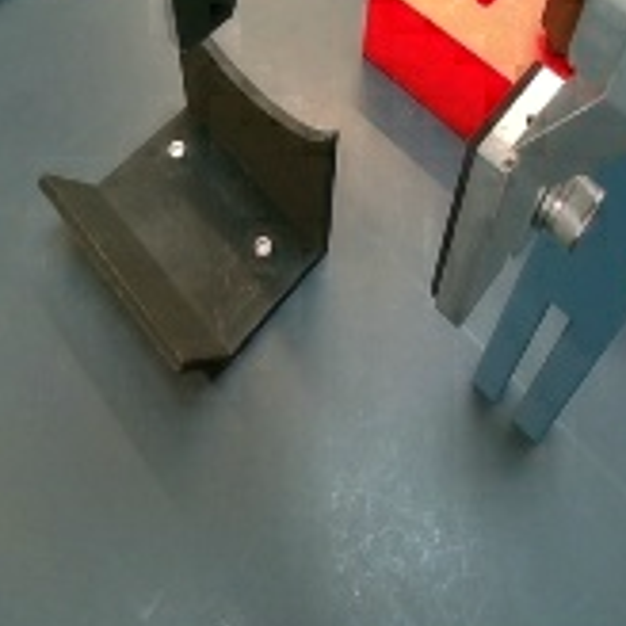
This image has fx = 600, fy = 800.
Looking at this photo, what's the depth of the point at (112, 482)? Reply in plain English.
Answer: The estimated depth of the point at (112, 482) from the camera is 11.4 in.
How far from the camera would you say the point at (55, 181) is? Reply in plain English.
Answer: The point at (55, 181) sits 12.4 in from the camera.
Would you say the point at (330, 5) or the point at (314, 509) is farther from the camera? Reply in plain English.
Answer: Of the point at (330, 5) and the point at (314, 509), the camera is farther from the point at (330, 5).
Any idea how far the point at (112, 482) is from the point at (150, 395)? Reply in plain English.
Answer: The point at (112, 482) and the point at (150, 395) are 1.5 in apart.
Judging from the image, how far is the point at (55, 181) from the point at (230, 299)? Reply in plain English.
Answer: Between the point at (55, 181) and the point at (230, 299), the distance is 4.2 in.
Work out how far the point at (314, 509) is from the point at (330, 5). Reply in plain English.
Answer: The 3D distance between the point at (314, 509) and the point at (330, 5) comes to 10.9 in.
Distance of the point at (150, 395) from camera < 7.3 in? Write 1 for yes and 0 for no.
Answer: 0
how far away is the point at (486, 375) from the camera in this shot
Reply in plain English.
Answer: Along the camera's viewing axis, the point at (486, 375) is 12.0 in out.
